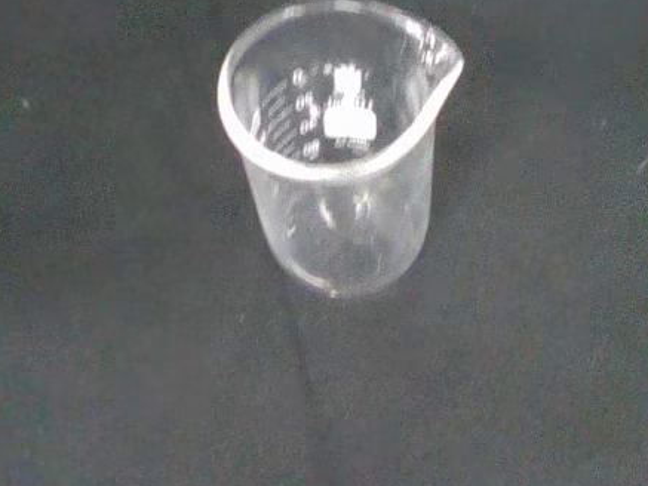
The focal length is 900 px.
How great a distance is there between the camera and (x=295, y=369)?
0.265 meters

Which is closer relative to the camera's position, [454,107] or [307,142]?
[307,142]

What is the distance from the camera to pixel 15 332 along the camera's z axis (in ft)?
0.905

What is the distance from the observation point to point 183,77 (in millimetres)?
316

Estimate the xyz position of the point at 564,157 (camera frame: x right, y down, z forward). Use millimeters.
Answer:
(77, -27, 292)

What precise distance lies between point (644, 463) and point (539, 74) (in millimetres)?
131

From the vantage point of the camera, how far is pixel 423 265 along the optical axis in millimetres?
277

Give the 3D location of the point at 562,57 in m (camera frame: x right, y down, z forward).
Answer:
(0.081, -0.064, 0.309)

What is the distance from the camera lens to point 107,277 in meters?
0.282

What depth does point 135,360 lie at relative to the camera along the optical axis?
26.9 centimetres

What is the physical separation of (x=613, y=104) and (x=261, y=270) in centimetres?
12.8

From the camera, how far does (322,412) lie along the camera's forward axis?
0.259 meters

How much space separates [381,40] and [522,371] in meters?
0.102

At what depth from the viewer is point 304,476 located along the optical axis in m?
0.251

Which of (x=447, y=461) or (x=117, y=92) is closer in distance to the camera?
(x=447, y=461)

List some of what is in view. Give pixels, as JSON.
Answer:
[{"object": "beaker", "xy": [338, 147]}]

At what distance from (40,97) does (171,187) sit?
0.206ft

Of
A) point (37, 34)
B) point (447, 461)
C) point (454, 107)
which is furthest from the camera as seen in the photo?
point (37, 34)
